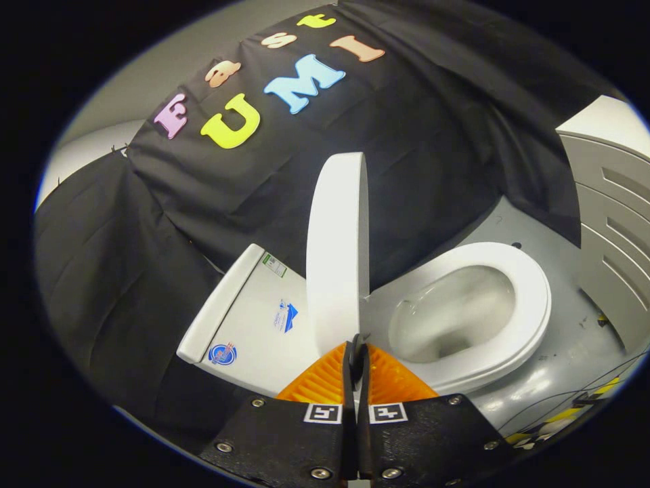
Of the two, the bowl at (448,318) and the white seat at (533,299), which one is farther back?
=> The bowl
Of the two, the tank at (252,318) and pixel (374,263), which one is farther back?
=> Pixel (374,263)
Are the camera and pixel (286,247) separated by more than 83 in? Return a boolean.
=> False
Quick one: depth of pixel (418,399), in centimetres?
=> 6.8 cm
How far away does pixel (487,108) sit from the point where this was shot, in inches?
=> 25.3 in
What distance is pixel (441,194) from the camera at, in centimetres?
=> 102.2 cm
